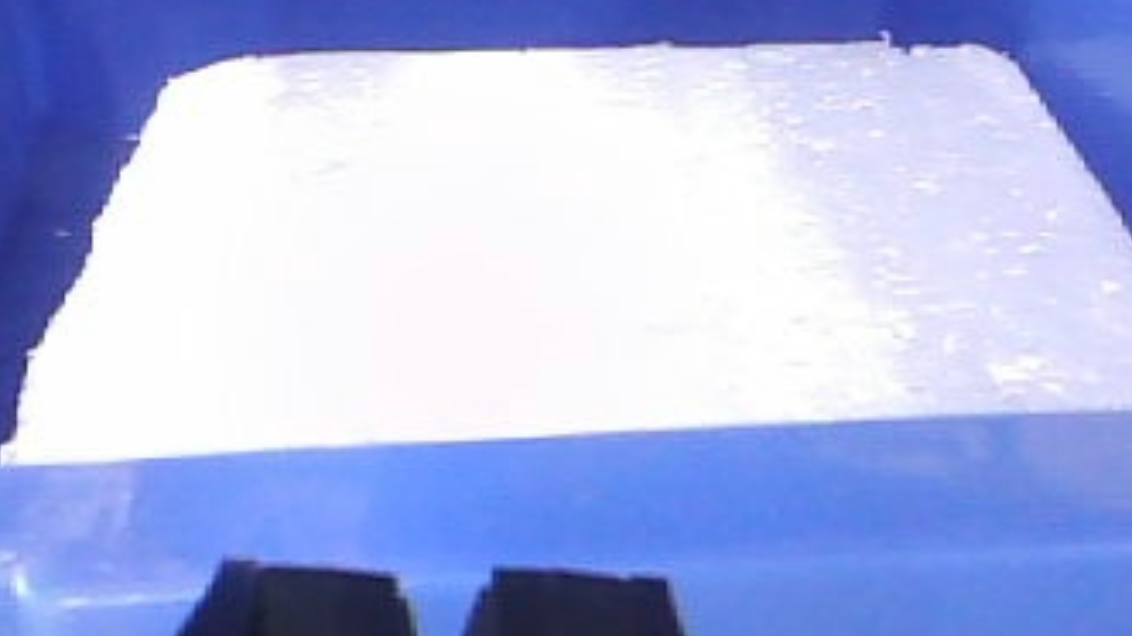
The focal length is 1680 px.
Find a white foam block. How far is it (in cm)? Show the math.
Pixel: (617, 237)
Opposite edges: (84, 263), (1115, 212)
Span in the image = sqrt((1115 - 84)**2 + (263 - 212)**2) = 1032 px
Physical span ~ 24.1 cm
Depth = focal length * physical span / span in the image = 1680 * 24.1 / 1032 = 39.2 cm
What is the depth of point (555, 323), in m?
0.367
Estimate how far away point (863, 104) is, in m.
0.456
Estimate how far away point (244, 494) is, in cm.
17.7
